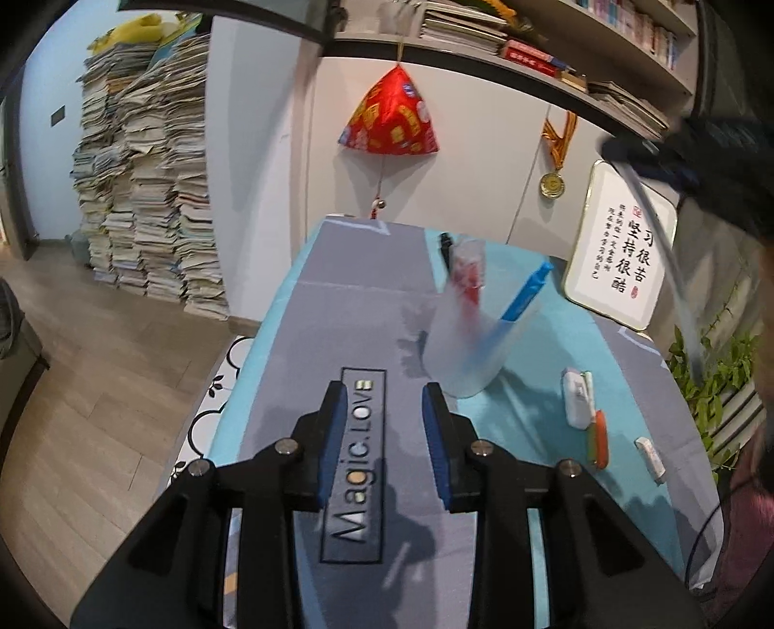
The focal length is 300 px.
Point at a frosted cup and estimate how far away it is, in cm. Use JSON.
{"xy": [468, 346], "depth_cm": 20.8}
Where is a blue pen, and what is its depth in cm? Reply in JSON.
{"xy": [536, 280], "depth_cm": 15.3}
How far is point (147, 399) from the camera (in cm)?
64.2
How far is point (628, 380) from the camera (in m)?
0.285
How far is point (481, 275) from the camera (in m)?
0.180
